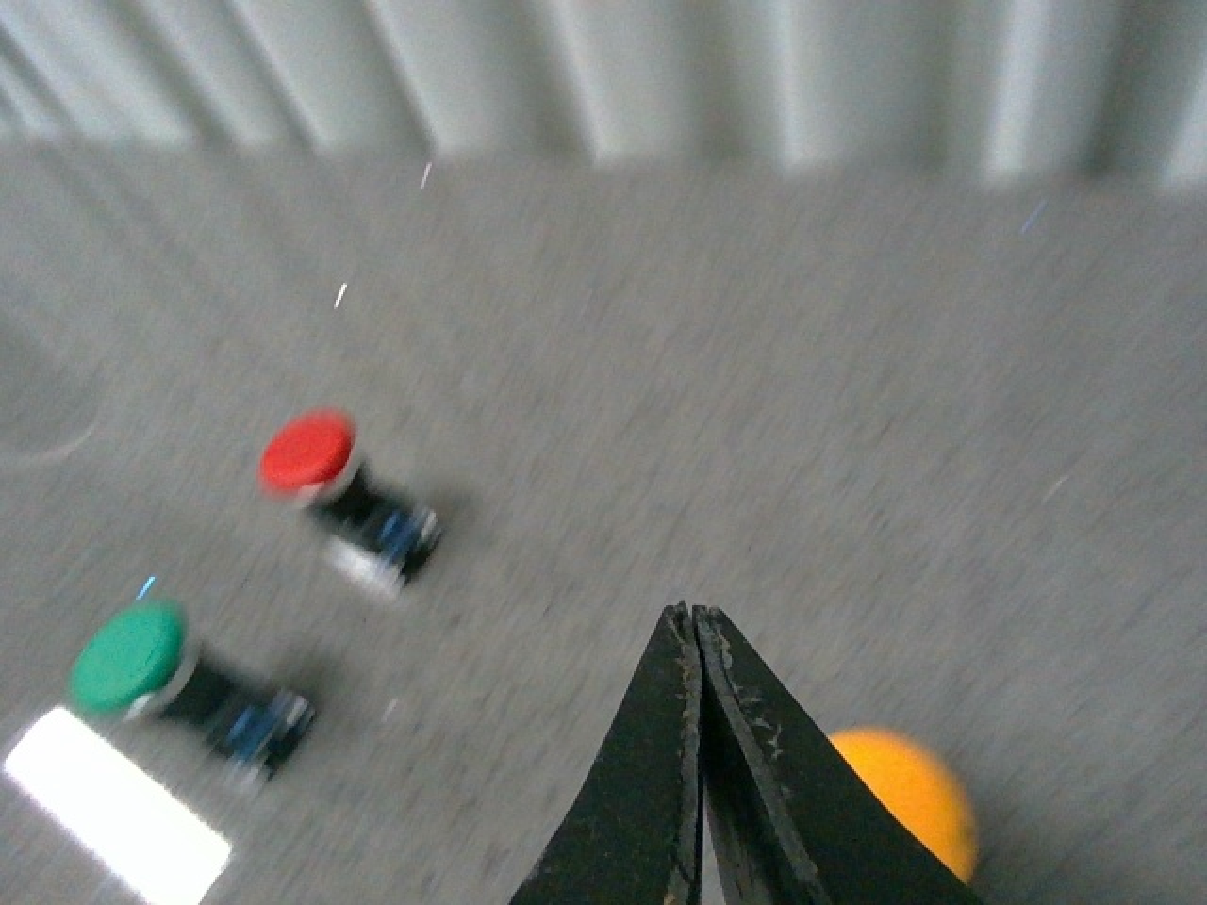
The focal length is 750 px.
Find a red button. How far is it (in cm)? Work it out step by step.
Position in the image: (308, 453)
Endpoints: (261, 466), (354, 433)
Apparent span = √((354 − 261)² + (466 − 433)²) = 99 px
Physical span ≈ 3.6 cm
Distance from the camera = focal length × physical span / apparent span = 750 × 3.6 / 99 = 27.3 cm
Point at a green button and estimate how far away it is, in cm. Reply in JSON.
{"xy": [127, 660], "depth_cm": 24.0}
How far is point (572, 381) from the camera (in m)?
0.383
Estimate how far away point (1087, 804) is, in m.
0.212
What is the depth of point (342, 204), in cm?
58.3
